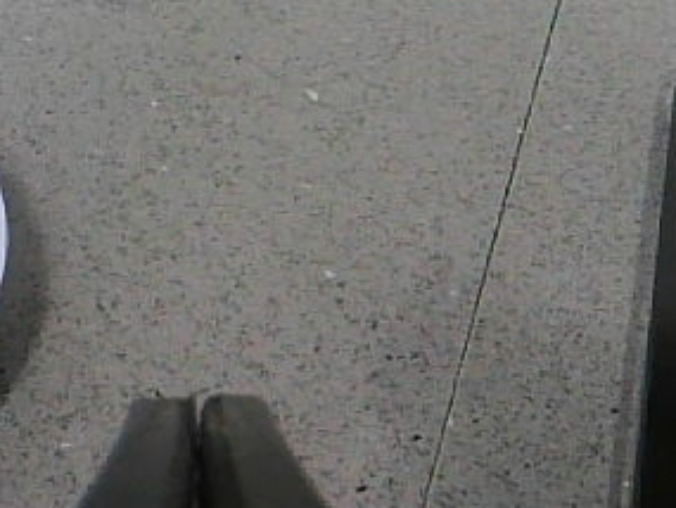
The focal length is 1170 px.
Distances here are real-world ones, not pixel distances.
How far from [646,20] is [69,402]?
370 mm

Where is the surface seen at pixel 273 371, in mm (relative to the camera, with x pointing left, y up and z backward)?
(21, -38, -387)

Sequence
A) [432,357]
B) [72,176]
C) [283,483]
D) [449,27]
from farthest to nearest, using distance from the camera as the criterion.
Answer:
1. [449,27]
2. [72,176]
3. [432,357]
4. [283,483]

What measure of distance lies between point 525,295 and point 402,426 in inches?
3.27

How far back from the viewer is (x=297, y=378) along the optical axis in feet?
1.271

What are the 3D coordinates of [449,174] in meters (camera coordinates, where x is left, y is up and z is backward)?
(-0.045, 0.033, -0.481)

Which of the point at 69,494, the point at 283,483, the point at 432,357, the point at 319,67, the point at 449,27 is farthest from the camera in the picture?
the point at 449,27

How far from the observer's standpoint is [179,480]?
0.097 meters

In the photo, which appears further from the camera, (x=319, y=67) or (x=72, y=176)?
(x=319, y=67)

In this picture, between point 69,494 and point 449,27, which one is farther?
point 449,27

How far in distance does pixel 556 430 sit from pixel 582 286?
73mm

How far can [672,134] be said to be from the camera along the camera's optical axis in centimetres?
52.0

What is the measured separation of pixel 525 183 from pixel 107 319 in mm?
187

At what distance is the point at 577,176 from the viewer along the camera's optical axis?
1.623 ft

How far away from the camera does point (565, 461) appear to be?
38.4 cm

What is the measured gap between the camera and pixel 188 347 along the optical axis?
0.387m

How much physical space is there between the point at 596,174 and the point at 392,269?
0.377 feet

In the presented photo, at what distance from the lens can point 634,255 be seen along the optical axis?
1.523ft

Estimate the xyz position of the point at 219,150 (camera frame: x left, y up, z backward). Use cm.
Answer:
(4.7, 4.1, -46.5)

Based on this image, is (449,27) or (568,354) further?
(449,27)

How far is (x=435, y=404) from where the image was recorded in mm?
391

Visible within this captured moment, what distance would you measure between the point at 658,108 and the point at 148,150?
0.233 meters

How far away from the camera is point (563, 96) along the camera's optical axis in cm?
53.6
